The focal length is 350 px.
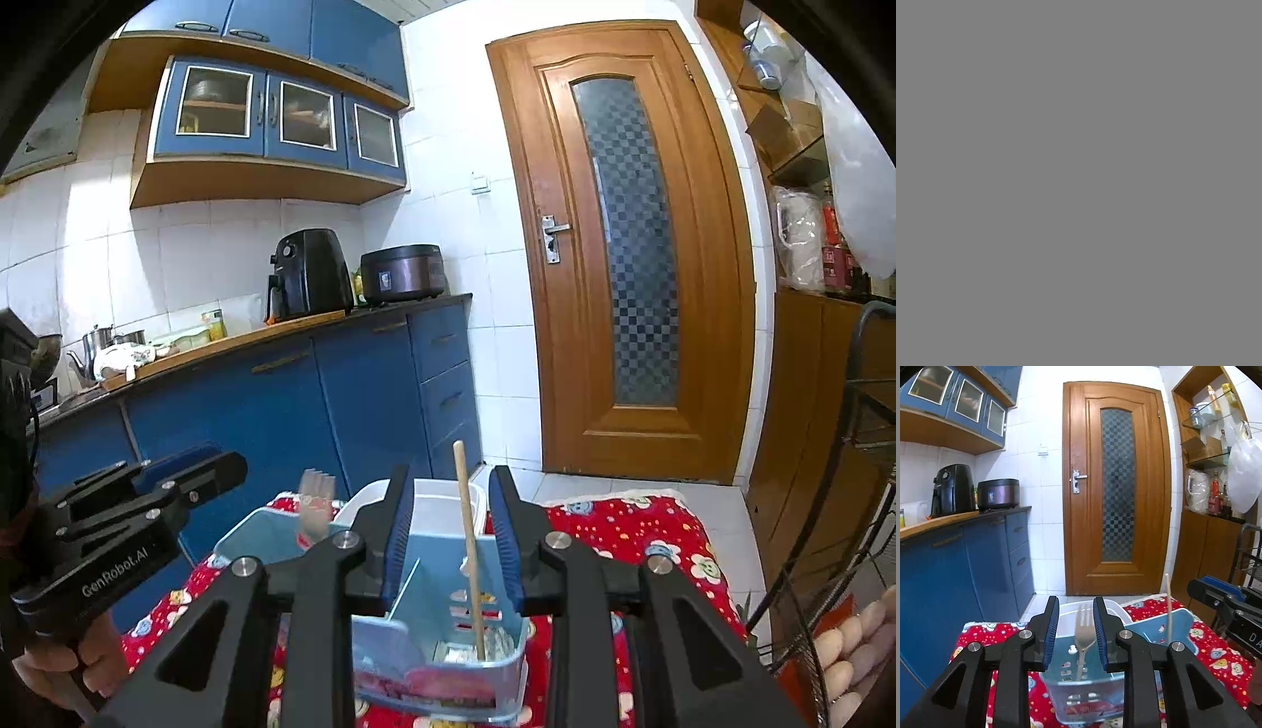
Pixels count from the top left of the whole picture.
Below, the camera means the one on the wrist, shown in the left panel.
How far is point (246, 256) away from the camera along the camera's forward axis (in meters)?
1.032

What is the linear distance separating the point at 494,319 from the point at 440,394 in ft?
1.261

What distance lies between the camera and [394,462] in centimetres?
104.9

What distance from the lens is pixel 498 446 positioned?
155.1cm

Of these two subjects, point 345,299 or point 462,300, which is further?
point 462,300

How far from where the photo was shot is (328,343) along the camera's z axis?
802mm

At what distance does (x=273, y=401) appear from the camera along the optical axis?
2.205 ft

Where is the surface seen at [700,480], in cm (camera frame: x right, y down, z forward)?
(101.9, 36.9, 109.0)

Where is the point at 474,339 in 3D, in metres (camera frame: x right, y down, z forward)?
(0.107, -0.208, 1.441)

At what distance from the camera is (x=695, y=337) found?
97.9 cm

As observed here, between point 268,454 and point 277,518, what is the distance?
0.524 meters

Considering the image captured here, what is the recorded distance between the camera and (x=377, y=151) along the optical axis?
1149mm

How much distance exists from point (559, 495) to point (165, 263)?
166.6 centimetres

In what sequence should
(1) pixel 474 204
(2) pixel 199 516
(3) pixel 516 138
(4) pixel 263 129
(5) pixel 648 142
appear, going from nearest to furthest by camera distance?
(2) pixel 199 516 < (4) pixel 263 129 < (5) pixel 648 142 < (3) pixel 516 138 < (1) pixel 474 204

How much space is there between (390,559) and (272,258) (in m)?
1.132

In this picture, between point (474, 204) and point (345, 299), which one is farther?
point (474, 204)

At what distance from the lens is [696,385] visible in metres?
1.019
